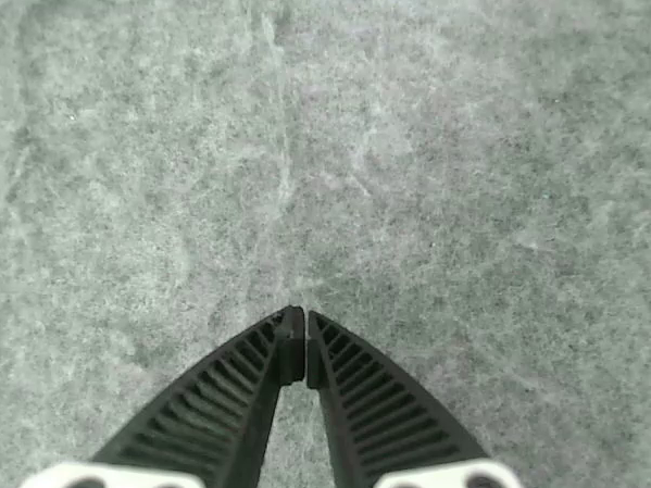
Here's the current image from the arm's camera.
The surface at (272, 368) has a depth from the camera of 10.8 cm.
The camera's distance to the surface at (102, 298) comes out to 14.4 cm.
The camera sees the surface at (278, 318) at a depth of 12.5 cm.
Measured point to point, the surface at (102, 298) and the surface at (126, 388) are 2.7 cm apart.
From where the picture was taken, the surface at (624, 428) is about 13.0 cm away.
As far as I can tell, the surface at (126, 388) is 14.1 cm from the camera.
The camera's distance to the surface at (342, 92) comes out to 14.5 cm.
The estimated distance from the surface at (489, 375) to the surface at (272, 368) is 6.3 cm.
